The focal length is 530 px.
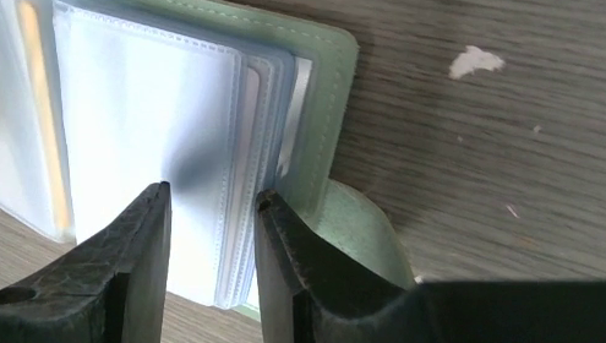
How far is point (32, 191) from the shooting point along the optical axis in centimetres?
17.7

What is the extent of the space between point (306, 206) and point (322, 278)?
61mm

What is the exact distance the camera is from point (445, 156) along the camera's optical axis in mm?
132

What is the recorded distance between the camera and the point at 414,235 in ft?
0.480

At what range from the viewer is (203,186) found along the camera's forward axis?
0.488 ft

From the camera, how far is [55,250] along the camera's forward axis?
0.689ft

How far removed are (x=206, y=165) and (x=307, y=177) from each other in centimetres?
2.8

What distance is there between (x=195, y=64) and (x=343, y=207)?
0.054 metres

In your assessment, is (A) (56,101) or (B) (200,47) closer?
(B) (200,47)

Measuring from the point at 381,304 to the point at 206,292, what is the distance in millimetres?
103

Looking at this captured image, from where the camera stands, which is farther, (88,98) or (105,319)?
(88,98)

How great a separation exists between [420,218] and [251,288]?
0.195ft

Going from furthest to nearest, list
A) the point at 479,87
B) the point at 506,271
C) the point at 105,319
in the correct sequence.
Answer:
the point at 506,271 → the point at 479,87 → the point at 105,319

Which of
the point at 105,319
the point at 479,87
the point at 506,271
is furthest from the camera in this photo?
the point at 506,271

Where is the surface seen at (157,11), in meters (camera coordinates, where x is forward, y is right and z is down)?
(0.136, -0.039, -0.043)

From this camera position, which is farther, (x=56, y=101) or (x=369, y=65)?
(x=56, y=101)

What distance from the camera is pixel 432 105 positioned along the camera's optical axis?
0.417 ft

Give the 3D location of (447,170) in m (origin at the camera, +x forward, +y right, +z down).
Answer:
(0.134, 0.034, 0.000)

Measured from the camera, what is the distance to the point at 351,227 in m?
0.146

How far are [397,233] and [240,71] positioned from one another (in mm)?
60

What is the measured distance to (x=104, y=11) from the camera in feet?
0.437

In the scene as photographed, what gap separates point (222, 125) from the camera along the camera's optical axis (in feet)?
0.446

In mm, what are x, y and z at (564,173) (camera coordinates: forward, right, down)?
(125, 56, 0)
